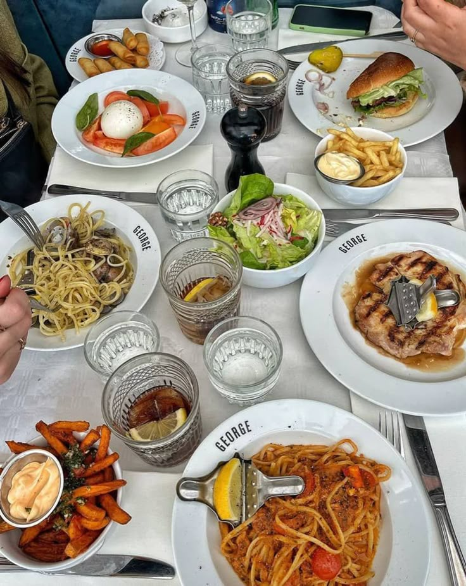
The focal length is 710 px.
Query: How wide does the glass of iced tea at column 155, row 408 measure? Measure in cm. Use a full sentence.
Result: Edge to edge, the glass of iced tea at column 155, row 408 spans 10.3 centimeters.
Query: Can you estimate how wide the small white bowl at column 287, row 272 actually is? Measure in cm. Use a full sentence.
Result: For the small white bowl at column 287, row 272, the width is 13.7 centimeters.
Query: Which one is more in the foreground, the glass of iced tea at column 155, row 408 or the knife at column 390, row 214? Use a full sentence.
Result: The glass of iced tea at column 155, row 408 and the knife at column 390, row 214 differ in depth, and the closer of them is the glass of iced tea.
Query: What's the span of the white plate at column 124, row 83 along its longest direction? Measure in cm. Use a full sentence.
Result: The longest visible dimension of the white plate at column 124, row 83 is 23.6 centimeters.
Query: longest dimension the white paper napkin at column 126, row 176
Measure in cm. Use a full sentence.
Result: The physical length of the white paper napkin at column 126, row 176 comes to roughly 24.1 centimeters.
